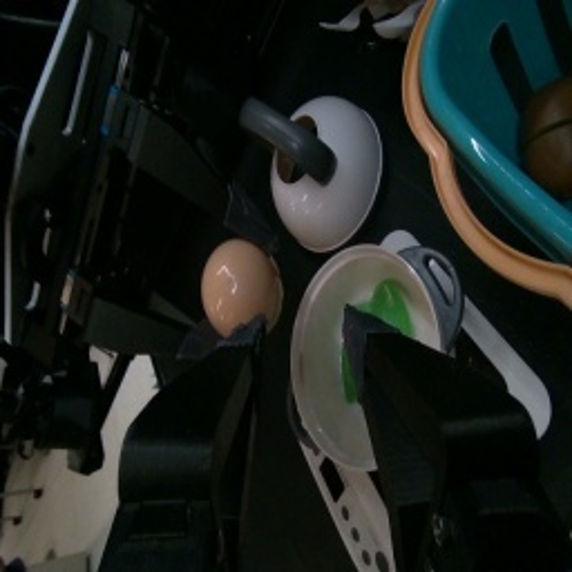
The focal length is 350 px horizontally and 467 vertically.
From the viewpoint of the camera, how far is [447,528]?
0.070m

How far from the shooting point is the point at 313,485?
0.326 metres

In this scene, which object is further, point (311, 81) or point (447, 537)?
point (311, 81)

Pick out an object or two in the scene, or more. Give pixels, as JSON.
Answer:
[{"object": "egg", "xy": [242, 284]}]

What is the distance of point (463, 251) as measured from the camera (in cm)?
27.2

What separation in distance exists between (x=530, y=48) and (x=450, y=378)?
230mm

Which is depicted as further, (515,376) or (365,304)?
(365,304)

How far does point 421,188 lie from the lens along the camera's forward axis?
0.305m

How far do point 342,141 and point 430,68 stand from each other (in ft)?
0.421

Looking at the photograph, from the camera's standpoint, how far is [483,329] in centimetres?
24.8

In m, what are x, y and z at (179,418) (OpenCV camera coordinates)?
(-0.024, 0.022, 0.078)

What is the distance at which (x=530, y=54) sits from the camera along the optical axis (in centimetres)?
23.1

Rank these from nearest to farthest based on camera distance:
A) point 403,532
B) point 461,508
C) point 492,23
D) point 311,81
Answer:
point 461,508 → point 403,532 → point 492,23 → point 311,81

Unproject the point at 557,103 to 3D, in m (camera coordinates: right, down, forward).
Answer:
(0.170, -0.086, 0.220)

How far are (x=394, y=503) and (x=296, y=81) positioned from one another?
423 millimetres

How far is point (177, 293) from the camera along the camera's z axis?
555mm

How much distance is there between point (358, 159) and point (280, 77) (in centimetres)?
21.2

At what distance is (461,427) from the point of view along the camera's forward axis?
7.2 centimetres
